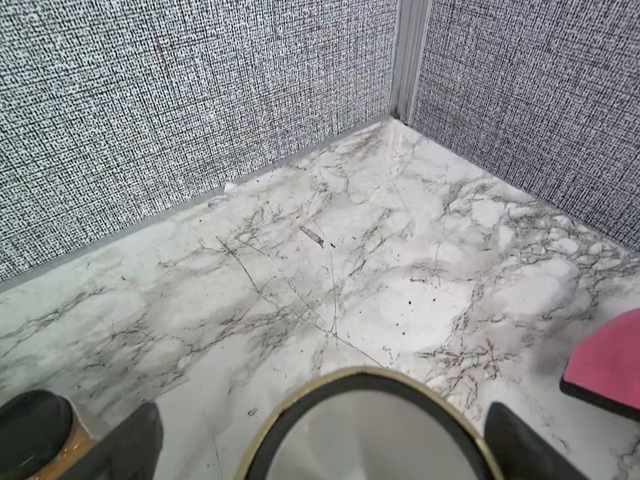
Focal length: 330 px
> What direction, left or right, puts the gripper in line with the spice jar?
Left.
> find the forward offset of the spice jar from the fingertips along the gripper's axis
Around 55 millimeters.
